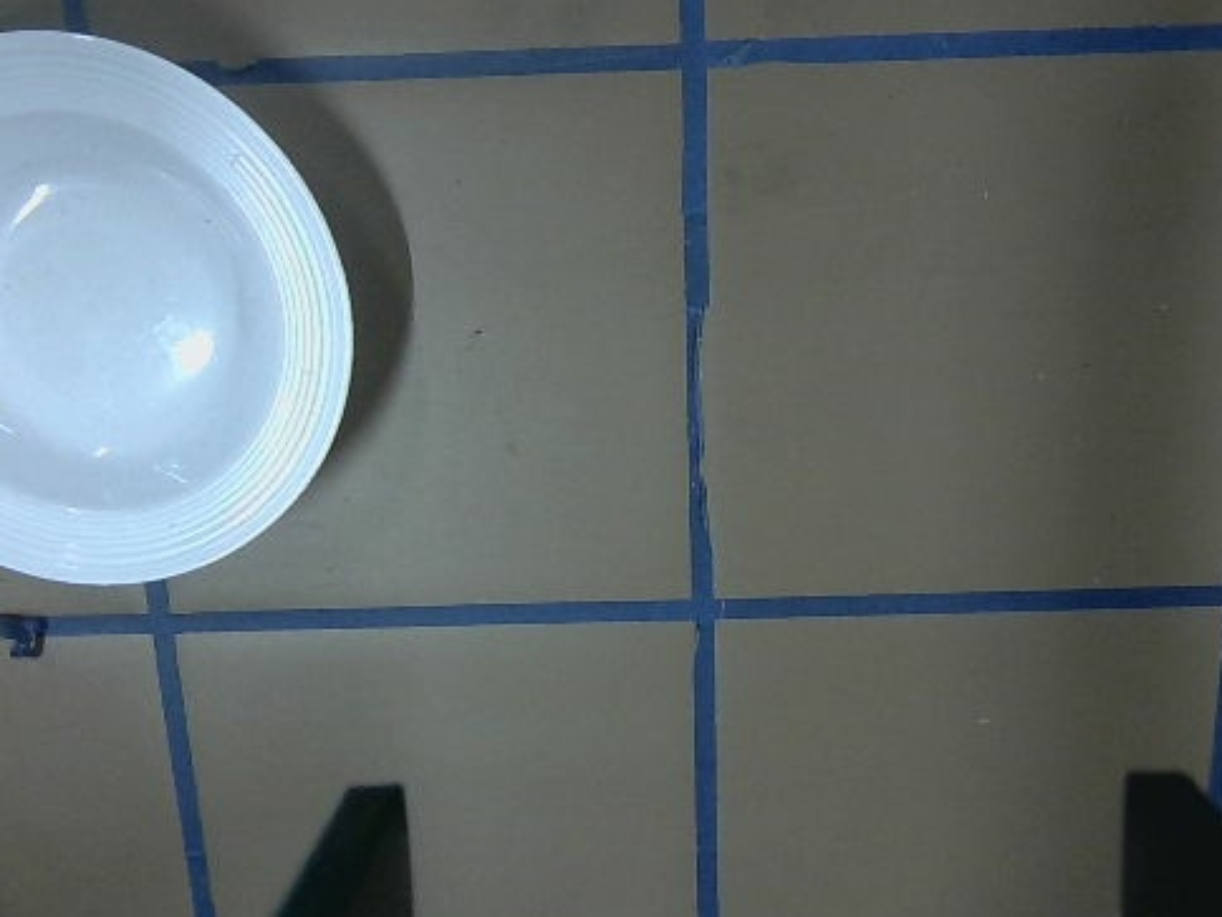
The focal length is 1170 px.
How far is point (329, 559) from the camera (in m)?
0.524
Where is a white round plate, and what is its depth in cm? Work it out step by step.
Pixel: (311, 357)
Opposite edges: (106, 39), (106, 584)
Size in pixels = 584 - 39 = 545 px
Actual size ≈ 22.2 cm
Depth = focal length * actual size / size in pixels = 1170 * 22.2 / 545 = 47.7 cm
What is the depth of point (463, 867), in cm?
56.0
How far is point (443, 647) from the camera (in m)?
0.533
